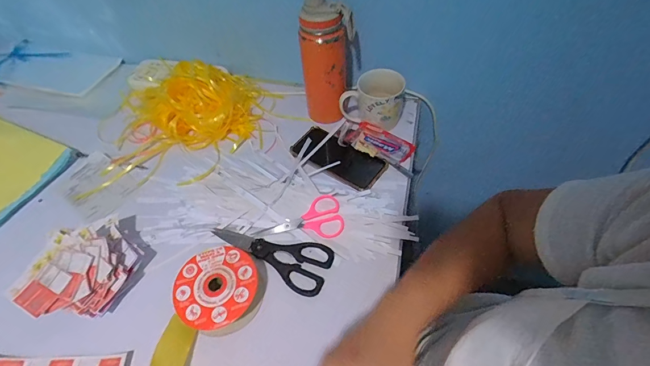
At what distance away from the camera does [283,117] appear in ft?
2.331

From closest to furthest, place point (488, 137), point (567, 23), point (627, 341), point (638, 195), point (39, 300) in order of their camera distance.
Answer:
point (627, 341) < point (638, 195) < point (567, 23) < point (39, 300) < point (488, 137)

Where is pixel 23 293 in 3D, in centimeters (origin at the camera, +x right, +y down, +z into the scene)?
(-39.0, 14.3, 45.3)

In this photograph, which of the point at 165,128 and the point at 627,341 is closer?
the point at 627,341

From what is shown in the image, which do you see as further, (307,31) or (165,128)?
(165,128)

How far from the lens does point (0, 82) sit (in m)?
0.778

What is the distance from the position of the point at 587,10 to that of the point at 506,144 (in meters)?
0.418

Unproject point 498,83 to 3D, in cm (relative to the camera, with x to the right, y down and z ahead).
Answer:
(29.6, -17.0, 59.6)

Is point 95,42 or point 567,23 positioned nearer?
point 567,23

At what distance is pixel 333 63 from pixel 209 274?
388 mm

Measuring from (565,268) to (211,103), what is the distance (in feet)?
1.969

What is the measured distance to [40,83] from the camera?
797 mm

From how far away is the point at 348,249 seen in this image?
1.721ft

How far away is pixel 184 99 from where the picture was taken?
0.669 meters

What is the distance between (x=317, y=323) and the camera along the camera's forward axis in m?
0.465

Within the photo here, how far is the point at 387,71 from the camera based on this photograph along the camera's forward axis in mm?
634

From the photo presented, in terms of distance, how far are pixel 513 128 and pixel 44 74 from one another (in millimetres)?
1044

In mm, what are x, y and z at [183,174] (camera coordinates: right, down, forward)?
(-254, -15, 630)

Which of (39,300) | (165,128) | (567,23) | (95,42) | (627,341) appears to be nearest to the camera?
(627,341)

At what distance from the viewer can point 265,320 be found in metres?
0.470

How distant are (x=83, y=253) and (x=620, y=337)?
565mm

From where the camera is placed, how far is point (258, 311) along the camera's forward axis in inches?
18.73

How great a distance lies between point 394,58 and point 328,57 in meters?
0.125
